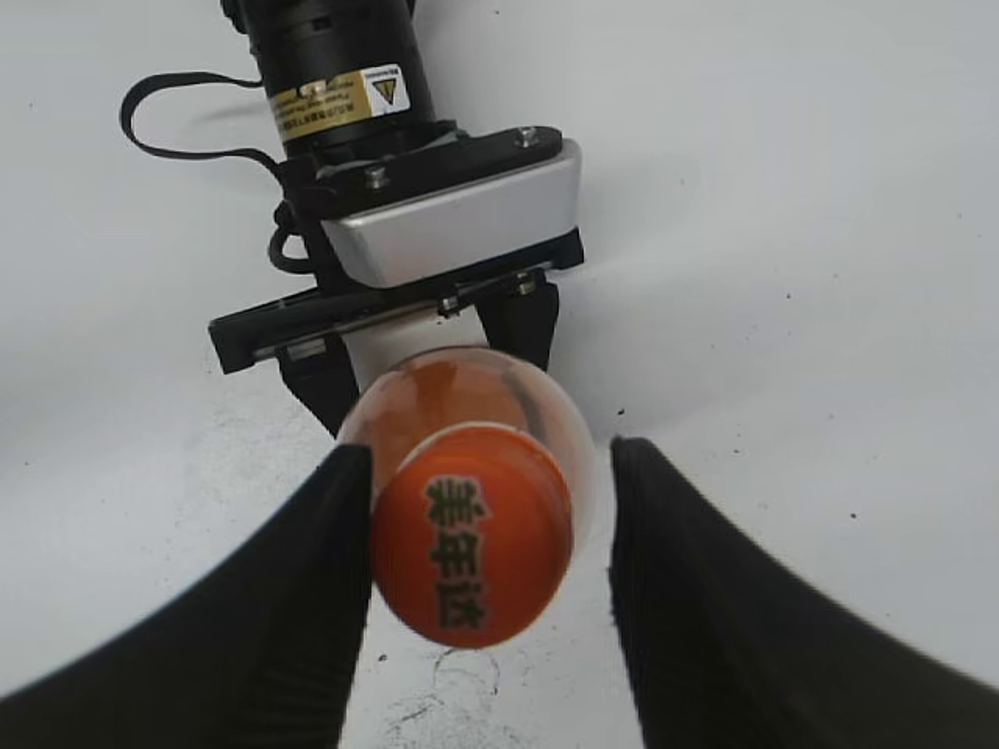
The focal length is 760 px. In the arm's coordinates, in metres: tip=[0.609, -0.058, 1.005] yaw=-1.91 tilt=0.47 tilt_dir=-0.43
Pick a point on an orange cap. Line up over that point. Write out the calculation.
Orange cap: at (467, 534)
Going straight down, the gripper lands at: (495, 506)
Offset right in the picture ≈ -0.005 m
Offset up in the picture ≈ -0.002 m
Picture right, in the arm's axes = (cos(yaw), sin(yaw)) = (cos(-1.91), sin(-1.91)) = (-0.333, -0.943)
Picture up, in the arm's axes = (-sin(yaw), cos(yaw)) = (0.943, -0.333)
Move = offset right × picture right + offset up × picture up = -0.005 × (-0.333, -0.943) + (-0.002) × (0.943, -0.333) = (0.000, 0.005) m
New position = tip + move = (0.609, -0.058) + (0.000, 0.005) = (0.609, -0.053) m
Distance to move = √(0.000² + 0.005²) = 0.005 m
Lined up already (within 0.02 m)? 0.005 < 0.02, so yes
